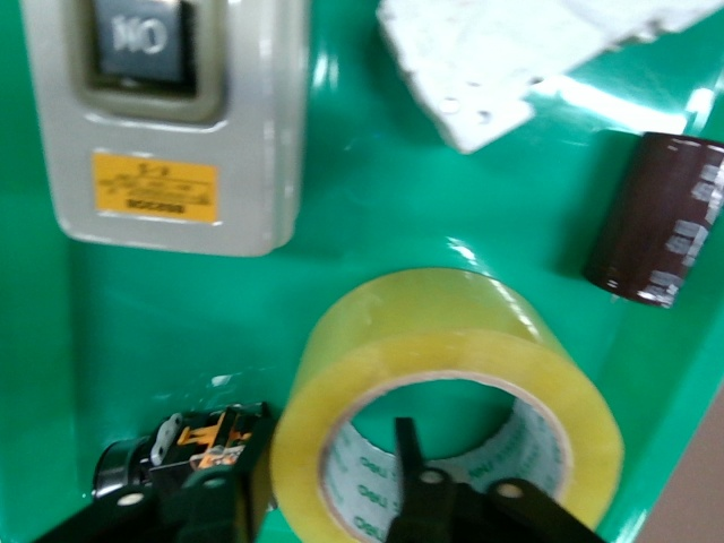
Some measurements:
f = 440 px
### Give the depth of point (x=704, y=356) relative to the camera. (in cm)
14.6

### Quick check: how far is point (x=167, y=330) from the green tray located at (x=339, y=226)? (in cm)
8.1

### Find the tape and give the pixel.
(x=441, y=328)

